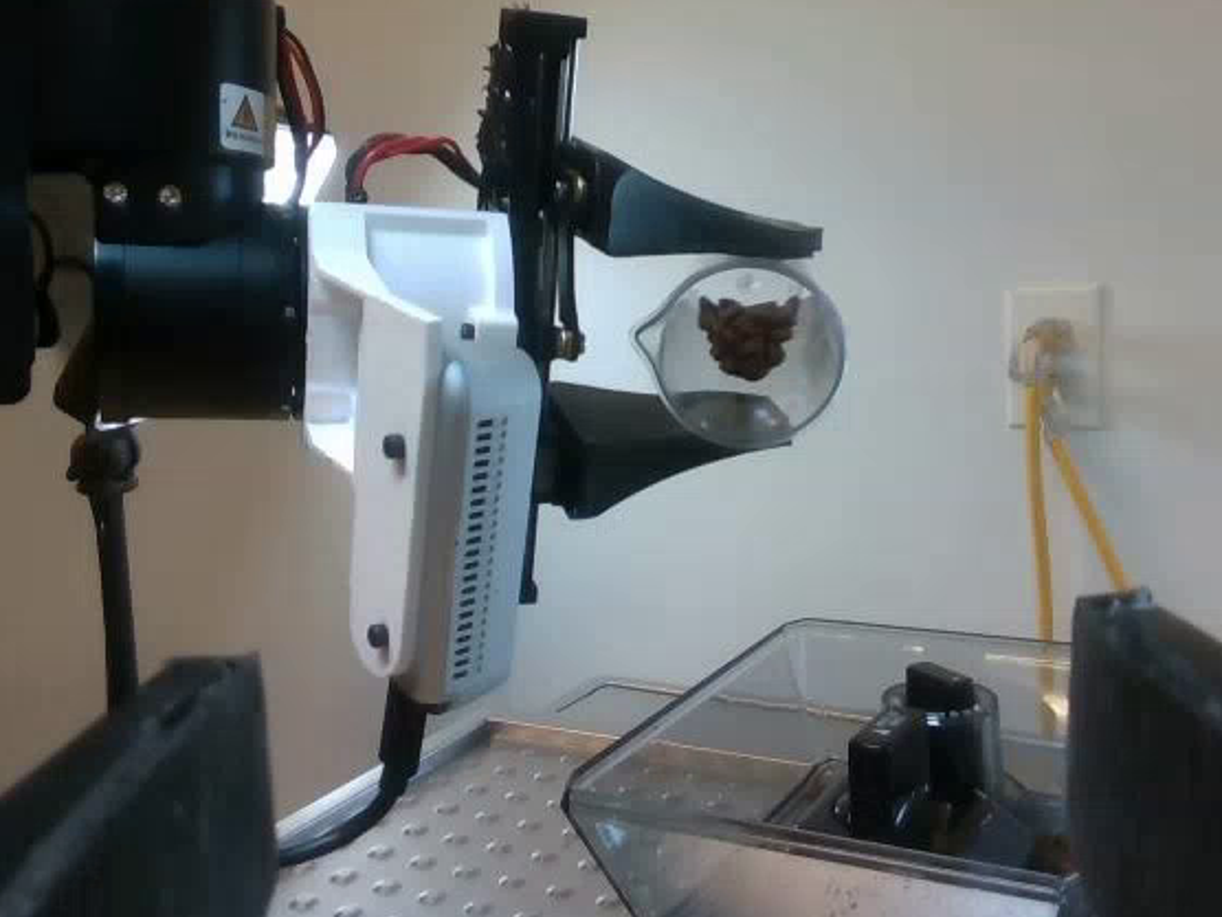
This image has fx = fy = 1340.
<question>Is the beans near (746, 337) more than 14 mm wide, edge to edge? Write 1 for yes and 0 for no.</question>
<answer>1</answer>
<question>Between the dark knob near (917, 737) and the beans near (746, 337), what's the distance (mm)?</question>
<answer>about 122 mm</answer>
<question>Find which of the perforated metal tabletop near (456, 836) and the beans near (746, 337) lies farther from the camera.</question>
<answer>the perforated metal tabletop</answer>
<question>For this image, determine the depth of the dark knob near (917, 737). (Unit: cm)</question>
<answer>about 37.1 cm</answer>
